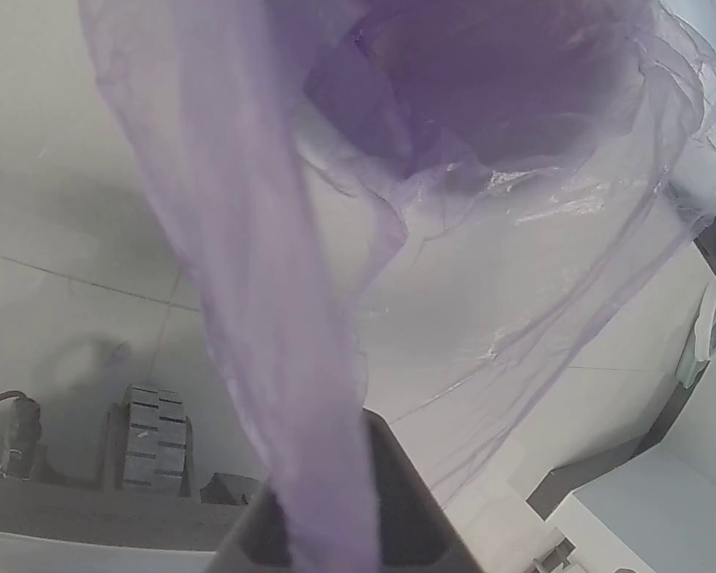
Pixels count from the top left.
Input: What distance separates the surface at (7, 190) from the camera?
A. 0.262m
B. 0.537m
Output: A
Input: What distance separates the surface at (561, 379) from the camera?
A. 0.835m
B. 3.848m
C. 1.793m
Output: A
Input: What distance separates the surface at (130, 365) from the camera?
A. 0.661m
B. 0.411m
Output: B
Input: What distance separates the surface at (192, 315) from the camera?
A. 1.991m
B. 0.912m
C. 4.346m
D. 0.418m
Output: D
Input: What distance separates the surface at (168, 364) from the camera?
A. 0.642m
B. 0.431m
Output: B
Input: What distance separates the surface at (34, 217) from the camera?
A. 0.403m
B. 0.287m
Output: B
